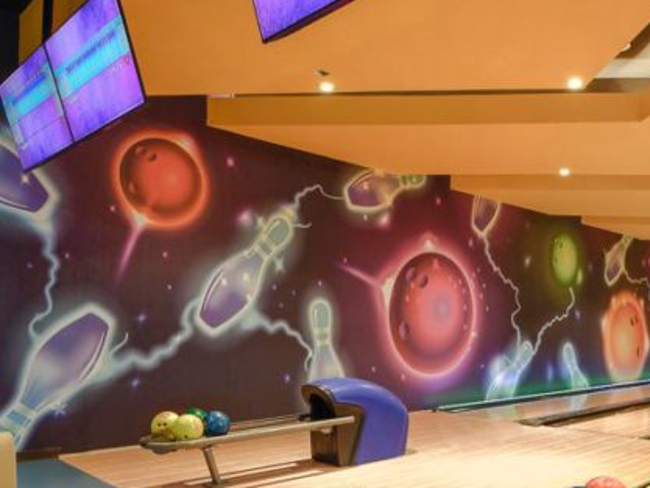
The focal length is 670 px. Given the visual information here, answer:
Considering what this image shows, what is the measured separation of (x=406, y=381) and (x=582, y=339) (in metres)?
4.00

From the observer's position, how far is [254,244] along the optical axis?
6.50 metres

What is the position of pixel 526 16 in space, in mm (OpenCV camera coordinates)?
(1076, -1175, 3502)

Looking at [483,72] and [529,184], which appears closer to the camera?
[483,72]

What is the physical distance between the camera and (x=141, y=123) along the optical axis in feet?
19.6

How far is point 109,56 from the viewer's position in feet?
11.3

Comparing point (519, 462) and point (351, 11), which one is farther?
point (519, 462)

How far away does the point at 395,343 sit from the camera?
7475 mm

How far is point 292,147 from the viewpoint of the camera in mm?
6821

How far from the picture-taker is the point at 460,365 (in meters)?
8.13

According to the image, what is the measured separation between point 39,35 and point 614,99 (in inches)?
161

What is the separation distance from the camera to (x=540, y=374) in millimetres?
9139

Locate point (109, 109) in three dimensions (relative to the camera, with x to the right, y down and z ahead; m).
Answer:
(-0.97, -0.61, 3.53)

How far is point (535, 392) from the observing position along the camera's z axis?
9.03 meters

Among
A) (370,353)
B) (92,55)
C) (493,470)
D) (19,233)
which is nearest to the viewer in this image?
(92,55)

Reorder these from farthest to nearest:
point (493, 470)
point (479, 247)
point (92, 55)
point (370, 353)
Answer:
point (479, 247) > point (370, 353) > point (493, 470) > point (92, 55)

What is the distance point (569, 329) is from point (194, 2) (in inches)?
309

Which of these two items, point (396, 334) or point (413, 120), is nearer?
point (413, 120)

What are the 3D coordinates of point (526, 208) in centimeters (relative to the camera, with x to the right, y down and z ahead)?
(290, -49, 921)

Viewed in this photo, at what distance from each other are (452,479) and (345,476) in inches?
28.0

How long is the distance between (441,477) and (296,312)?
9.44 feet

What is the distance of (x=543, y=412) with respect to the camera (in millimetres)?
7381

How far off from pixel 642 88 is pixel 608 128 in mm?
430
